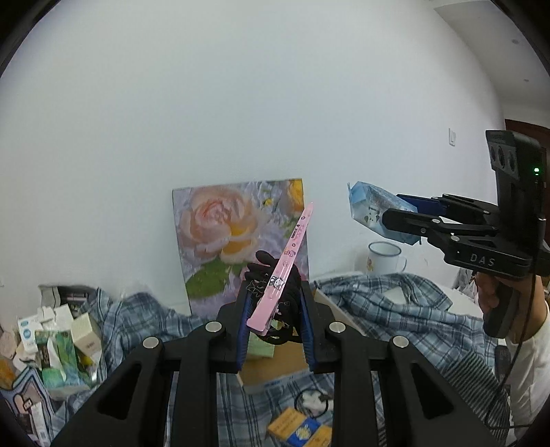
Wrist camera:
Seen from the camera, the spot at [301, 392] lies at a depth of 27 cm.
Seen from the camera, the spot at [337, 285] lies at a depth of 52 cm.
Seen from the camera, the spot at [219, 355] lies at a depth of 7 cm.
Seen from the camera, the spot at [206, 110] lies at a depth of 39 cm.
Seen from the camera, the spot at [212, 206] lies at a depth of 44 cm.
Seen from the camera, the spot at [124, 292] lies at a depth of 42 cm.
